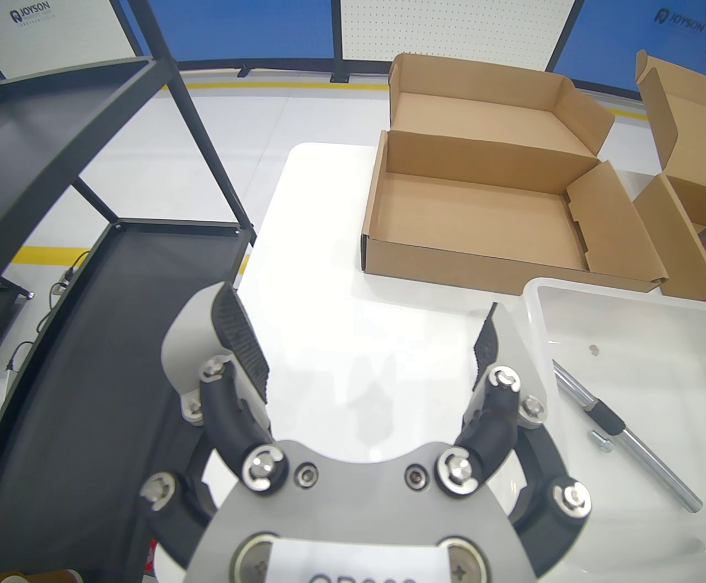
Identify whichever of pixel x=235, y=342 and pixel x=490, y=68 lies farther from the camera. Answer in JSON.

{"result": "pixel x=490, y=68"}

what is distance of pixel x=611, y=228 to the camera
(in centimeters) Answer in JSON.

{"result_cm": 31.3}

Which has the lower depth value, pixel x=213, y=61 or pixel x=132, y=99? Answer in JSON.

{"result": "pixel x=132, y=99"}

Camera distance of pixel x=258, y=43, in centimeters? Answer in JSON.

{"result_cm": 182.7}

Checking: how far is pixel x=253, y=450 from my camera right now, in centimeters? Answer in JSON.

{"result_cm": 6.9}

